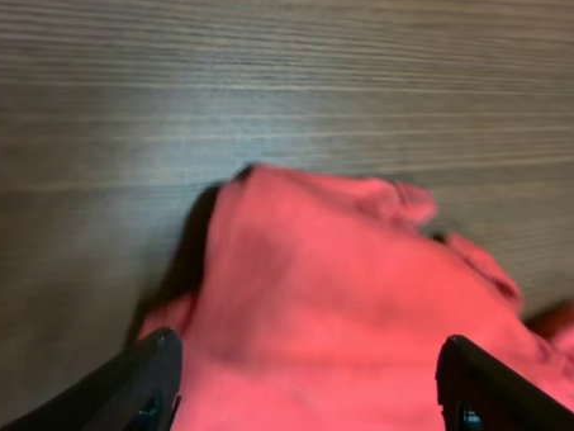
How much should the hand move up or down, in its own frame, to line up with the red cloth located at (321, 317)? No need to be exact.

0.06 m down

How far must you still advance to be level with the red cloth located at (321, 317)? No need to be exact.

0.08 m

